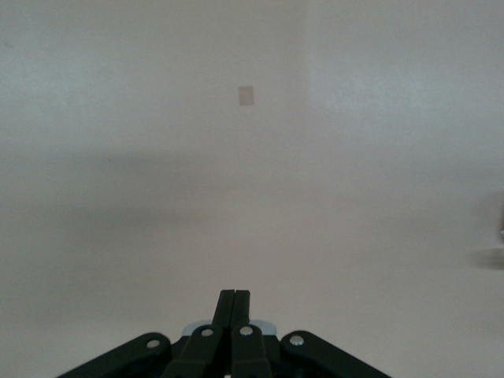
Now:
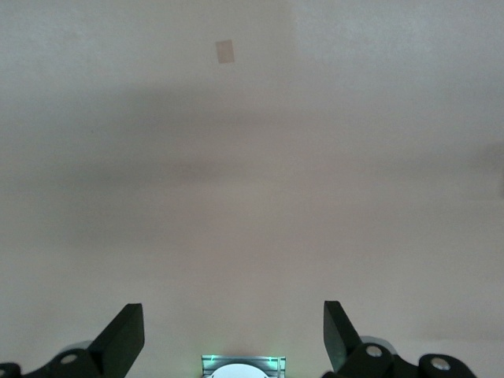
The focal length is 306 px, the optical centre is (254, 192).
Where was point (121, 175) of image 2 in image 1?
[131, 204]
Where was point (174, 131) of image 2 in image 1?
[190, 165]
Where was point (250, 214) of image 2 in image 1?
[257, 251]
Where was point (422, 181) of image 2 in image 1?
[422, 225]
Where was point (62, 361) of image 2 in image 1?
on the gripper
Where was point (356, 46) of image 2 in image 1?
[362, 100]
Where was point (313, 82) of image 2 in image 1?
[323, 128]
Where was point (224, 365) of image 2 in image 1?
out of view
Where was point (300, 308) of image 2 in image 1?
hidden
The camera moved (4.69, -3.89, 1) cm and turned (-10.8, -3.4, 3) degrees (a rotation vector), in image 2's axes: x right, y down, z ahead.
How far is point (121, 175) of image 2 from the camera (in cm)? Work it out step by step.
Match in image 1: (131, 204)
Lens distortion: small
Without the rotation = (131, 204) rotated by (10.8, 3.4, -3) degrees = (150, 152)
Disparity in x = 150 - 121 = 29 px
Pixels from centre = 150 - 254 = -104 px
Depth = (focal length · move right - pixels from centre · move ahead) / disparity = (306 · 4.69 - (-104) · 1) / 29 = (1435.14 - (-104)) / 29 = 1539.14 / 29 = 53.1 cm
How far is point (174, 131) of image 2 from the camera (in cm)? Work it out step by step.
Match in image 1: (190, 165)
Lens distortion: small
Without the rotation = (190, 165) rotated by (10.8, 3.4, -3) degrees = (204, 109)
Disparity in x = 204 - 174 = 30 px
Pixels from centre = 204 - 254 = -50 px
Depth = (focal length · move right - pixels from centre · move ahead) / disparity = (306 · 4.69 - (-50) · 1) / 30 = (1435.14 - (-50)) / 30 = 1485.14 / 30 = 49.5 cm
